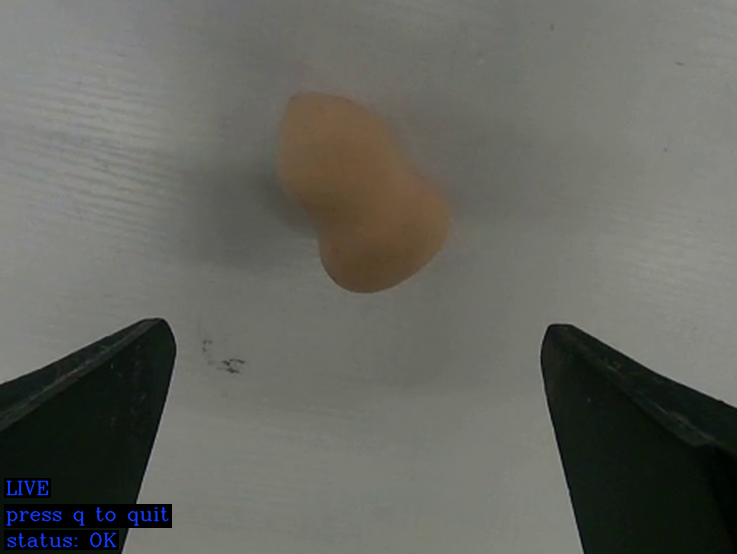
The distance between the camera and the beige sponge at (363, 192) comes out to 16.4 cm.
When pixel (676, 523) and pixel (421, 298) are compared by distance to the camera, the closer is pixel (676, 523).
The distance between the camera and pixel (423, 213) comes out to 16.9 cm.
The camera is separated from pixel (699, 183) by 20.5 cm.
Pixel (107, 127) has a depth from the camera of 17.8 cm.
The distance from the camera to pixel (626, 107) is 19.1 cm.
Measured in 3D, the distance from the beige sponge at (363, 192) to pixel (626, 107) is 8.8 cm.
